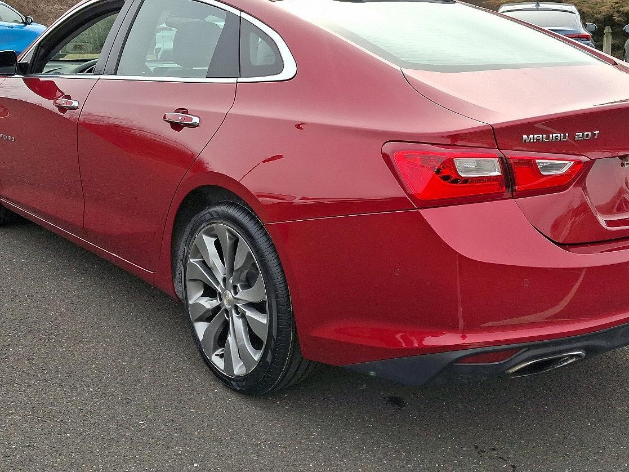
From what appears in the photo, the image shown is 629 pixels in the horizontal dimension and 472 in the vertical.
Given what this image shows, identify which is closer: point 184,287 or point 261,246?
point 261,246

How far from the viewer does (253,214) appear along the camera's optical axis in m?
2.83

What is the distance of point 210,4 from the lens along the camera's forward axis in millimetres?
3288

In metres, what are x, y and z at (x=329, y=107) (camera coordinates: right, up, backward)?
(0.05, 0.40, -2.60)

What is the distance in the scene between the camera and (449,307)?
2333mm

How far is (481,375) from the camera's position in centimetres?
237

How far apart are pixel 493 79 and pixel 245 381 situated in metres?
1.36

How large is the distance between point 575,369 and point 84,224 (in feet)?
7.46

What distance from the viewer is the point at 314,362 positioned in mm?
2916

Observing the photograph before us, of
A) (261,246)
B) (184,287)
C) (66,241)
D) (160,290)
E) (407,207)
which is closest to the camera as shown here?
(407,207)

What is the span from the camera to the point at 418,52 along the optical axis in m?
2.83

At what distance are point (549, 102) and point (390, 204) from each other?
591 millimetres

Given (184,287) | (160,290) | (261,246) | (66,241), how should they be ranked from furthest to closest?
(66,241)
(160,290)
(184,287)
(261,246)

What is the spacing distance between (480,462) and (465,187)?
0.90m

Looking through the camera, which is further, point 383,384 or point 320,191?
point 383,384

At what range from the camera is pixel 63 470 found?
257cm

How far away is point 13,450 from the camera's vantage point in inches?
106

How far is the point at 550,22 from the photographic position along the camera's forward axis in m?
13.2

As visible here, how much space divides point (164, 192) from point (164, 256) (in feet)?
0.93

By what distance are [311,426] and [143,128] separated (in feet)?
4.45

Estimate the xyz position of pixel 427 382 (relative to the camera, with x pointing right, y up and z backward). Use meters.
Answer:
(0.33, -0.43, -2.43)

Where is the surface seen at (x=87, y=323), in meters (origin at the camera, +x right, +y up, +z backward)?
(-1.01, -0.39, -3.76)

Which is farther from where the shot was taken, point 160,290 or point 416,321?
point 160,290
